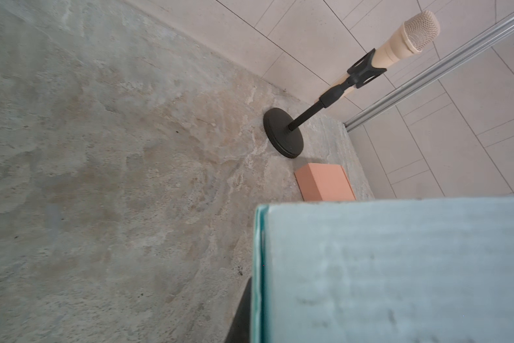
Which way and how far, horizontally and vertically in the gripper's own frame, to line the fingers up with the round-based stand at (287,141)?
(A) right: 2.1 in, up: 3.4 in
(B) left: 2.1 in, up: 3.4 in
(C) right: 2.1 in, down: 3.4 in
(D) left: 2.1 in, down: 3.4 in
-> C
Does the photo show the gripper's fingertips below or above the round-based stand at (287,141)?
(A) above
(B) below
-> B
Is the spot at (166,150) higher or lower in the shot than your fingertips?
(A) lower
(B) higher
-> B
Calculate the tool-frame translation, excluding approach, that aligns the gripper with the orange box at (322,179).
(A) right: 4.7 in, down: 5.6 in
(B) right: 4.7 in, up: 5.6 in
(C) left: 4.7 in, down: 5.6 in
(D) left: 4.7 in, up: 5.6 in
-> A
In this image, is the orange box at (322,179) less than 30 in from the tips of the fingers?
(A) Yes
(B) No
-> A
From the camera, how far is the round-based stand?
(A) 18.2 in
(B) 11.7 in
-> A
